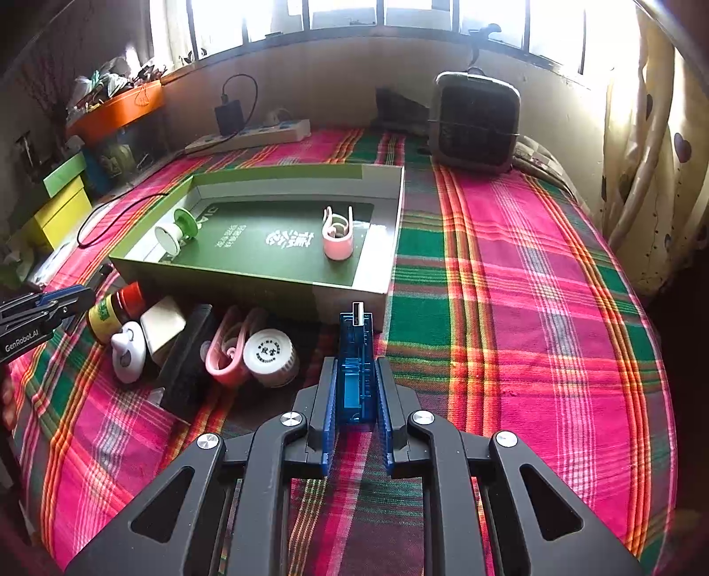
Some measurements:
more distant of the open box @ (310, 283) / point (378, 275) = Point (378, 275)
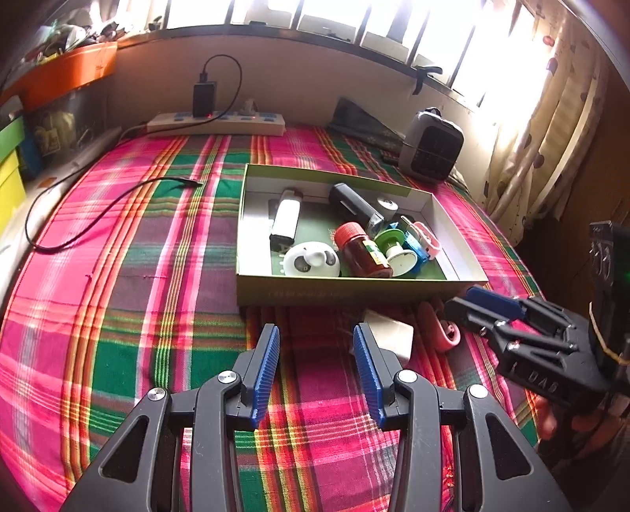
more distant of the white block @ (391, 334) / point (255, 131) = Point (255, 131)
